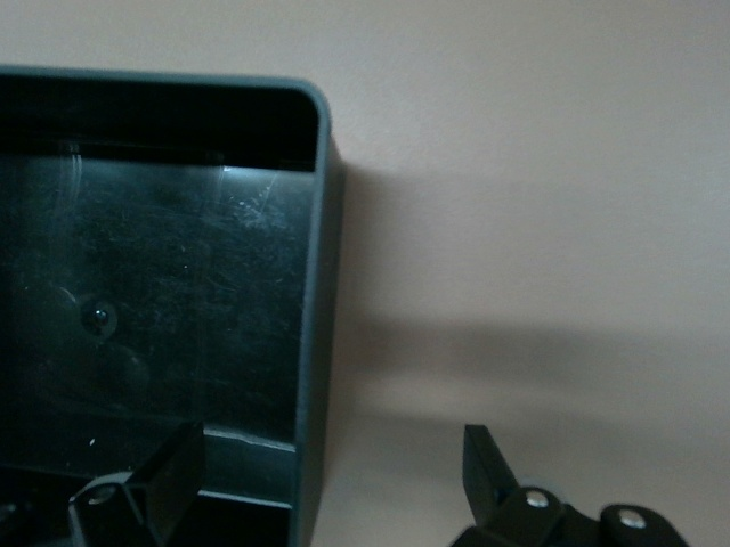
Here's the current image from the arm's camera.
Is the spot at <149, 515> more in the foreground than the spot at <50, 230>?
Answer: Yes
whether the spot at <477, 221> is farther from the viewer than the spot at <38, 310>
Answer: No
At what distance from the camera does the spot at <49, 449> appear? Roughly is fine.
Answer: 308 millimetres
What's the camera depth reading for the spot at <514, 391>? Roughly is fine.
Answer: 263 millimetres
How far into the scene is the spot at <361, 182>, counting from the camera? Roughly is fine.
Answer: 269 millimetres
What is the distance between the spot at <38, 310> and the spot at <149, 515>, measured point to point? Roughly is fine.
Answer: 257 millimetres
